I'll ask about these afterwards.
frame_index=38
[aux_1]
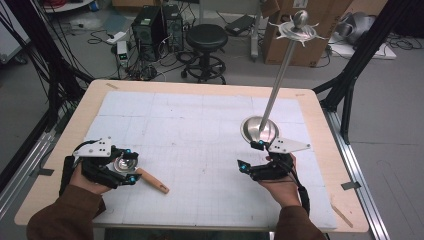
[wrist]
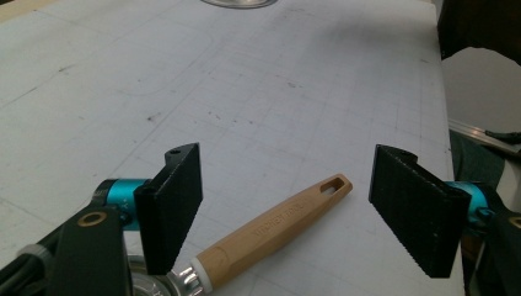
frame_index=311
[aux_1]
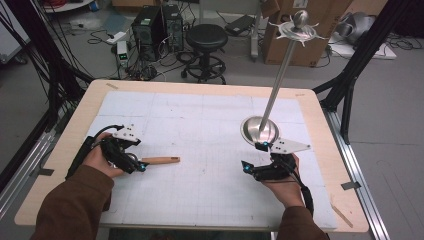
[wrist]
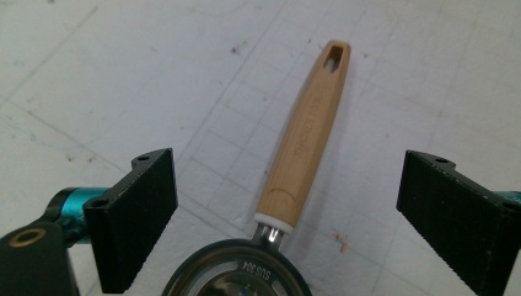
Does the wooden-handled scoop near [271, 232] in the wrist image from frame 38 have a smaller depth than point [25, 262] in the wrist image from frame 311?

no

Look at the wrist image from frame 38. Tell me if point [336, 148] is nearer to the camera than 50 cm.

yes

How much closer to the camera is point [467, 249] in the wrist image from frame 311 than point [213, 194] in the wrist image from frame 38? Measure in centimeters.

12.5 cm

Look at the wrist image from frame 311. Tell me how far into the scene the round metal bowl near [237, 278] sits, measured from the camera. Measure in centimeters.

12.7 cm

